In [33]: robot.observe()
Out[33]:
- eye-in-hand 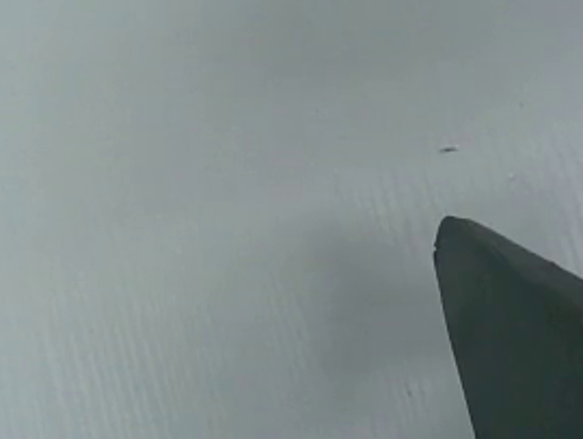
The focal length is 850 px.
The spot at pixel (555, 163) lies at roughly 279 millimeters from the camera.
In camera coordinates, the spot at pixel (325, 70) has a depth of 300 millimeters.
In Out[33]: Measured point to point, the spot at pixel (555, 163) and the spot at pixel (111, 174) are 158 millimeters apart.
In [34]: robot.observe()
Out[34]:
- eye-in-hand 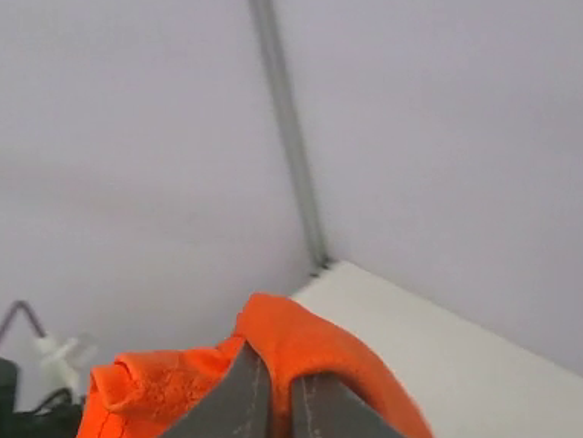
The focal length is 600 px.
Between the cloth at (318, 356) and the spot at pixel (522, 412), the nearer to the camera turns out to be the cloth at (318, 356).
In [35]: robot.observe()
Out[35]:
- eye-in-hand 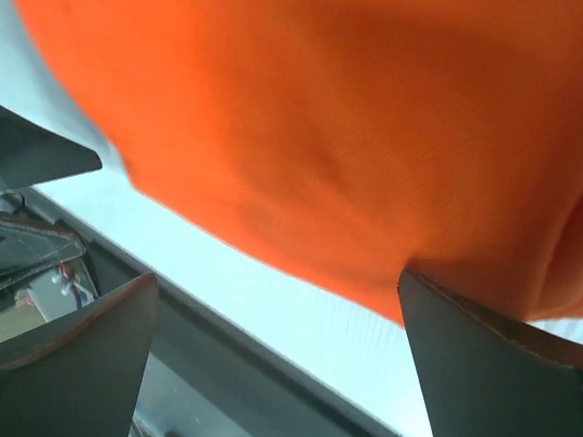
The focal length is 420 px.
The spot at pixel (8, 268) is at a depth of 206 millimeters.
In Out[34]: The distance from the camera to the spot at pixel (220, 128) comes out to 978 millimeters.
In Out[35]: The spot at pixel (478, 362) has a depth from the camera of 92 millimeters.
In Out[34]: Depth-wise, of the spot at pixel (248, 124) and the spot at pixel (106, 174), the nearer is the spot at pixel (106, 174).
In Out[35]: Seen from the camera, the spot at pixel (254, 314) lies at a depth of 284 millimeters.
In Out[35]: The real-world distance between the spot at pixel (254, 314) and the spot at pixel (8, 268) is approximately 147 millimeters.
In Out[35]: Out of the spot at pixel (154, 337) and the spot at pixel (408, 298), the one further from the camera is the spot at pixel (154, 337).
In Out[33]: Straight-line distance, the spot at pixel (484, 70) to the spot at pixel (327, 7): 59 millimeters.
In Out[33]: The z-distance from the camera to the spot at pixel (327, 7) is 301 millimeters.
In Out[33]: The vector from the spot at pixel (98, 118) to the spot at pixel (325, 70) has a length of 91 millimeters.
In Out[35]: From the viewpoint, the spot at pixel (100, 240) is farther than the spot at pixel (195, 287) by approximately 91 millimeters.
